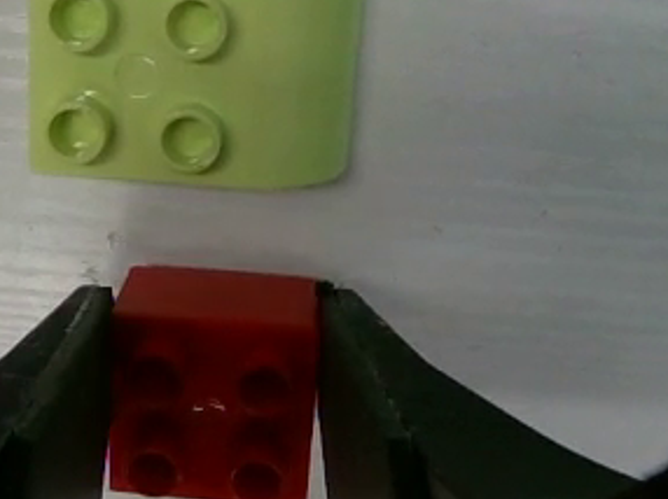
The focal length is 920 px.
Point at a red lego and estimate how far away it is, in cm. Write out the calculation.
Location: (213, 346)
Endpoints: (205, 497), (221, 271)
Apparent size = sqrt((221 - 205)**2 + (497 - 271)**2) = 227 px
Physical size ~ 3.5 cm
Distance from the camera = focal length * physical size / apparent size = 920 * 3.5 / 227 = 14.2 cm
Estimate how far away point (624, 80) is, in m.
0.143
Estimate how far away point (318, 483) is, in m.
0.166
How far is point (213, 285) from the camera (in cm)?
14.6
